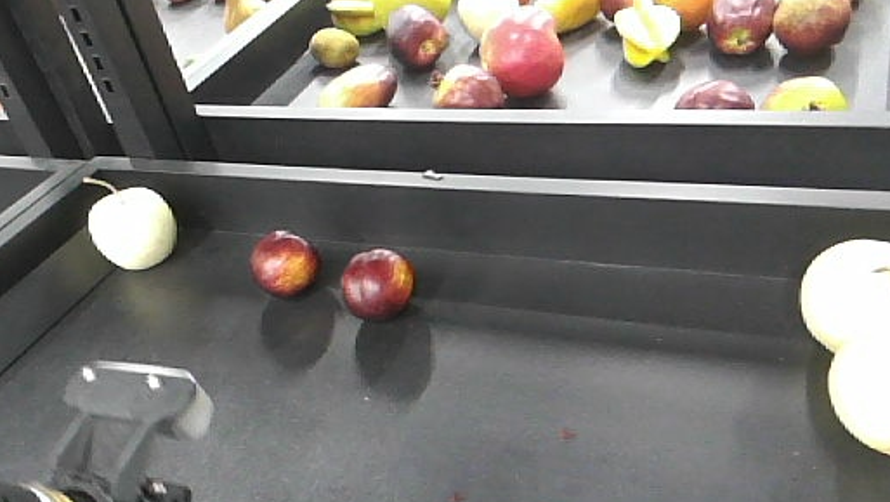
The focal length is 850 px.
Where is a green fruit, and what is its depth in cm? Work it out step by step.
Location: (335, 47)
Opposite edges: (309, 48), (358, 48)
Size in the image = 358 - 309 = 49 px
Real size ≈ 6.9 cm
Depth = focal length × real size / size in the image = 850 × 6.9 / 49 = 119.7 cm
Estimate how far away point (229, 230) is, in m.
0.93
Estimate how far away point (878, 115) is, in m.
0.71
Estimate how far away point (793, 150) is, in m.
0.74
